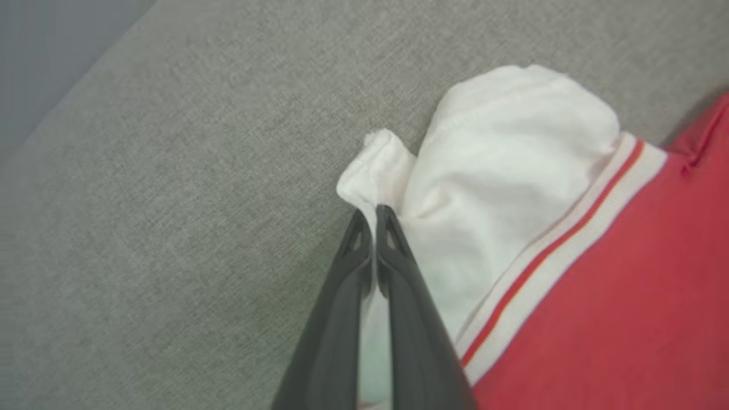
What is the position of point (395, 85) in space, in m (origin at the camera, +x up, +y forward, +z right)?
(0.047, 0.117, 0.013)

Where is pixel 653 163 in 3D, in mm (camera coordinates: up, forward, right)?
(12, 100, 108)

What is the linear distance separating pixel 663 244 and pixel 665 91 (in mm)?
65

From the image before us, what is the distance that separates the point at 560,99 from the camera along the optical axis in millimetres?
97

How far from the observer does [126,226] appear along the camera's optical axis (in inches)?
4.90

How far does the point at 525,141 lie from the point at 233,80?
0.123m

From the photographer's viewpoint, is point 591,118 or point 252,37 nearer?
point 591,118

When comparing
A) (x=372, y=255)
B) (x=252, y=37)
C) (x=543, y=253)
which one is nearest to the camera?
(x=372, y=255)

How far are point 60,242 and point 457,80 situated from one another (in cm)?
20.1

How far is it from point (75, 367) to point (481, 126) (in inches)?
8.36

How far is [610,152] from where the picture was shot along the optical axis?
100mm

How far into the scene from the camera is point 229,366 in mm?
119

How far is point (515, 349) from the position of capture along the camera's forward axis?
105 millimetres

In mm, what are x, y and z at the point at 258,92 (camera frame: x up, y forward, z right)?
(46, 122, -47)

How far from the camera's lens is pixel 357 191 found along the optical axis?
0.101 meters

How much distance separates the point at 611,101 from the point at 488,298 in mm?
97

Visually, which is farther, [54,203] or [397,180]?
[54,203]

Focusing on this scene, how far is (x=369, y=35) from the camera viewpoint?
12.0cm

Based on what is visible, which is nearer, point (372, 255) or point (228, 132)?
point (372, 255)

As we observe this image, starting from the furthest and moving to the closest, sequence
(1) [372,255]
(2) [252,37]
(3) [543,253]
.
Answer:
(2) [252,37] → (3) [543,253] → (1) [372,255]

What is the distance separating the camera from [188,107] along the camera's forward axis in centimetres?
12.6

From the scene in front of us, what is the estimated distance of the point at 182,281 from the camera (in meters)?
0.121

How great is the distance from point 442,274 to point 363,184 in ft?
0.146
